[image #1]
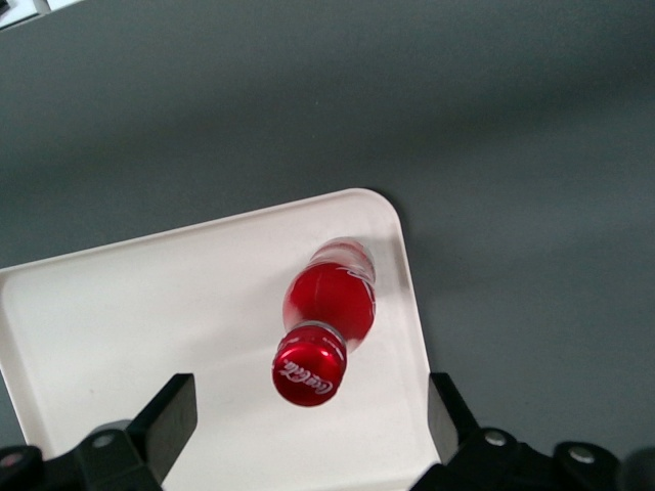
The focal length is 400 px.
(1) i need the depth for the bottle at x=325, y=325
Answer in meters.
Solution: around 0.178m
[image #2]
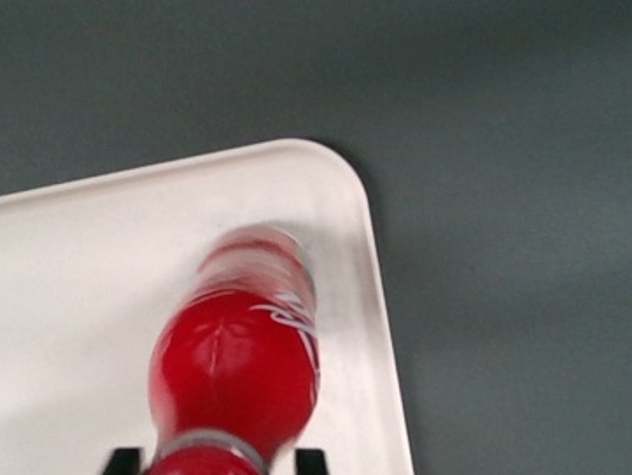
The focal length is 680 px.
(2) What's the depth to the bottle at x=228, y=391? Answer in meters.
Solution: around 0.155m
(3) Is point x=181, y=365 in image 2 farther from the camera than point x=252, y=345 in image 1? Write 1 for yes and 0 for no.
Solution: 0
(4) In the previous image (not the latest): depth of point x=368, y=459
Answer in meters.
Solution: around 0.345m
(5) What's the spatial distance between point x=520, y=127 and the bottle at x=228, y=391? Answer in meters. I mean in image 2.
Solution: around 0.208m
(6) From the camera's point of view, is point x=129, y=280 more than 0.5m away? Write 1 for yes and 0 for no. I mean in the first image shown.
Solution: 0
